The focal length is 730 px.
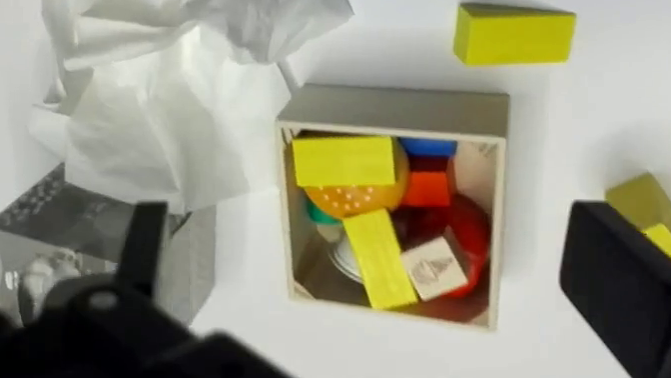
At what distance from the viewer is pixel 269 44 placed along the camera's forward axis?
1.466 ft

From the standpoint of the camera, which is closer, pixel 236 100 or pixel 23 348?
pixel 23 348

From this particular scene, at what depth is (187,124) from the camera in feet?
1.678

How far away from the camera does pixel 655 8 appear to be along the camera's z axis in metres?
0.426

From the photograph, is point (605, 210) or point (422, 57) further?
point (422, 57)

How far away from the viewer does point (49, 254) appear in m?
0.455

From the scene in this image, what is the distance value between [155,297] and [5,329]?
29mm

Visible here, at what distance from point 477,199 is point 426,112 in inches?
2.97

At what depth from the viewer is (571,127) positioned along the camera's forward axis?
0.468 m

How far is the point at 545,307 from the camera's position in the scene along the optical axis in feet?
1.739

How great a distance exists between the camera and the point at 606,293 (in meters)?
0.153

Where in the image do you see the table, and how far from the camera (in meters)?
(669, 39), 0.432 meters

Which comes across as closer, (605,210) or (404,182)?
(605,210)

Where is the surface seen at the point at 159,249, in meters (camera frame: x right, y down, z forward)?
(-0.032, 0.011, 0.133)

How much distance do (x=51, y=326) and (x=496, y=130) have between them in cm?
35.4

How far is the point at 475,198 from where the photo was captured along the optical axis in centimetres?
49.4

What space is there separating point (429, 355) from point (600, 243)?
436 millimetres

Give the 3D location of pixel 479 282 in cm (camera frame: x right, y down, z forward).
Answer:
(8.9, 5.9, 48.9)
